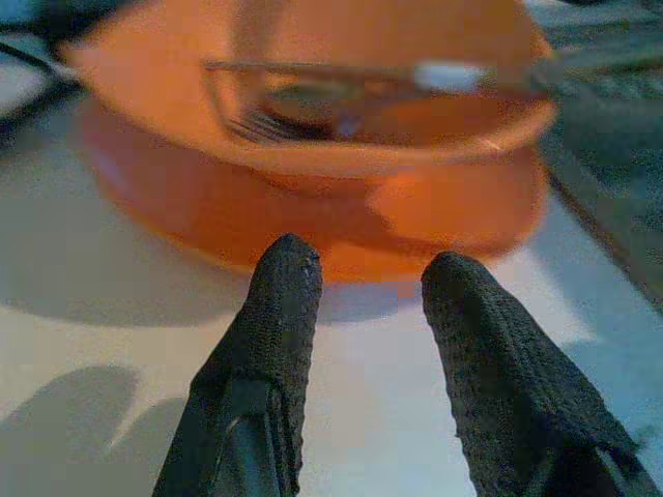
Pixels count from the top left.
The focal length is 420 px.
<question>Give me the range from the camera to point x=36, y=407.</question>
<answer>13.7 cm.</answer>
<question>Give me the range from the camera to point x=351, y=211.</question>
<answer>18.9 cm.</answer>
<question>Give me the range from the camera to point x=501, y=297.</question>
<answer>7.6 cm.</answer>
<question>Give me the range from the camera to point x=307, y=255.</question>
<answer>9.3 cm.</answer>
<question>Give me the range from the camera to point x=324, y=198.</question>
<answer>19.2 cm.</answer>
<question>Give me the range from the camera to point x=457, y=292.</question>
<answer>8.3 cm.</answer>
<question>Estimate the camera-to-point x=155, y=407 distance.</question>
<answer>13.8 cm.</answer>
